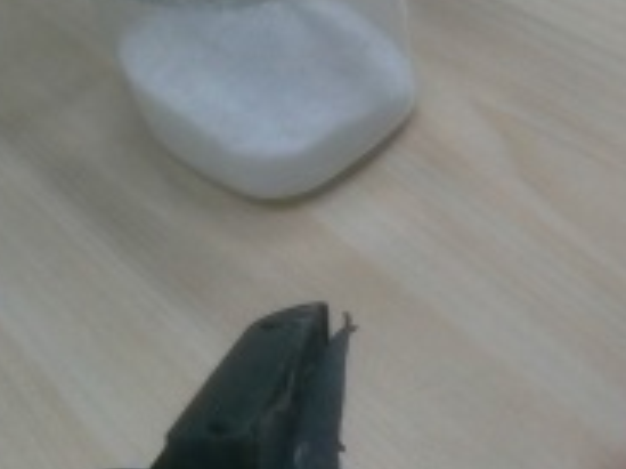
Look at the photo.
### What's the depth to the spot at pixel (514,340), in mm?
179 millimeters.

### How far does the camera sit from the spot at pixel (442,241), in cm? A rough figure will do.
21 centimeters.

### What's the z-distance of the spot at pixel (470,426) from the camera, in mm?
166 millimeters.

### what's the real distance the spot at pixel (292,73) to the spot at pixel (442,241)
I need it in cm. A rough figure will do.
6 centimeters.

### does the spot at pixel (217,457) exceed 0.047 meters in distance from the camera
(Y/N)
Y.

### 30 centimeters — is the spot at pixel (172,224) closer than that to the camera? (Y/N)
Y.

